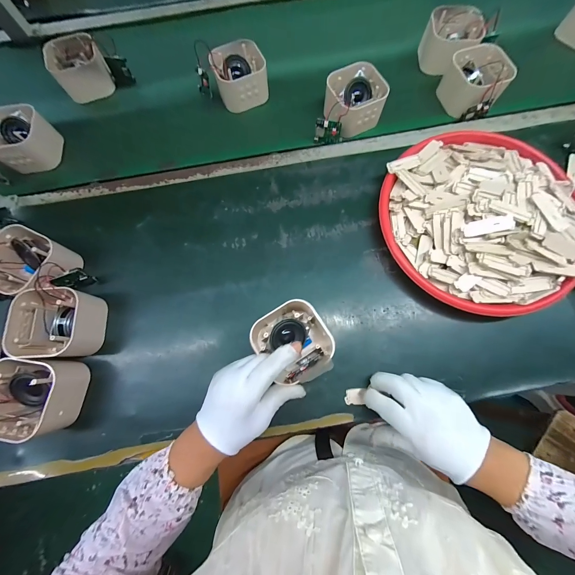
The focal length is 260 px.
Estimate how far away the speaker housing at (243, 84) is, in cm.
47.3
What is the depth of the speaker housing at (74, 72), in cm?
49.5
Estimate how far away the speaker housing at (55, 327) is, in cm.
36.1
